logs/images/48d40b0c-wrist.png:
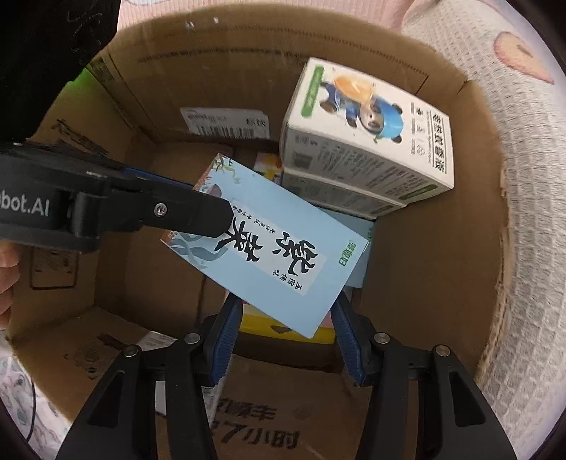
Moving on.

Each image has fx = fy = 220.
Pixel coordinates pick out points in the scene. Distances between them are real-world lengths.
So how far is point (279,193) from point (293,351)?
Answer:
18.8 cm.
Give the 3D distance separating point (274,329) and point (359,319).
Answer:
14.9 cm.
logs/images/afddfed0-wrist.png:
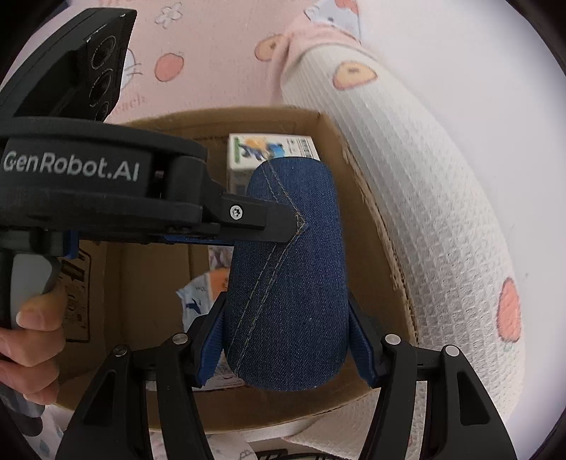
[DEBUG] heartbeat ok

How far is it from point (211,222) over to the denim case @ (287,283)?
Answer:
4.5 cm.
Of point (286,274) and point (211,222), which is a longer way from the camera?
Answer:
Point (286,274).
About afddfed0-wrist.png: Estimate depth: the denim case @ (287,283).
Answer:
9.8 cm.
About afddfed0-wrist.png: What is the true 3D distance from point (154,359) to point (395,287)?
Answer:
14.4 cm.
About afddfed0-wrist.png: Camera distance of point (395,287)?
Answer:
13.2 cm.
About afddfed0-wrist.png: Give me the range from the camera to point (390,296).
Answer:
13.4 cm.
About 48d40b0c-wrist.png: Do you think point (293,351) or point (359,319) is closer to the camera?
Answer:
Point (359,319).
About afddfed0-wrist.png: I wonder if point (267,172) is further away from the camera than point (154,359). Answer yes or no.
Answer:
Yes.
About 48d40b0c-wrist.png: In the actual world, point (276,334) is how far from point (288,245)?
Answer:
15.5 cm.
